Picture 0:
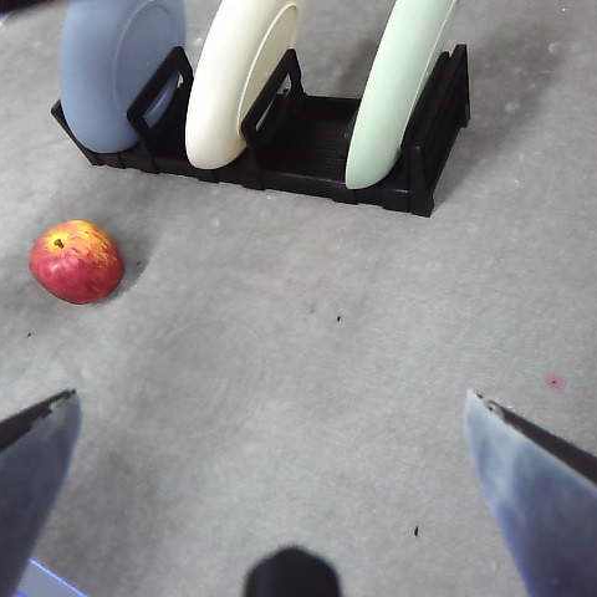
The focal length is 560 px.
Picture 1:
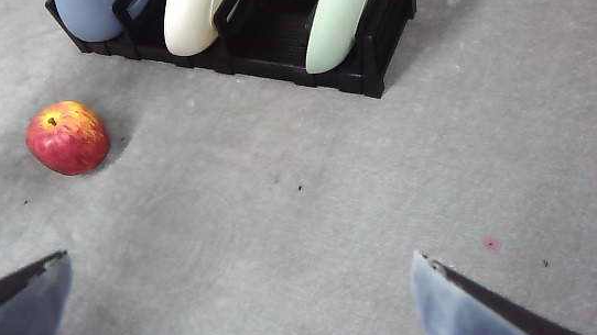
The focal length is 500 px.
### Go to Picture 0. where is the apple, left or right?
Left.

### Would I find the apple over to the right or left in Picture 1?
Left.

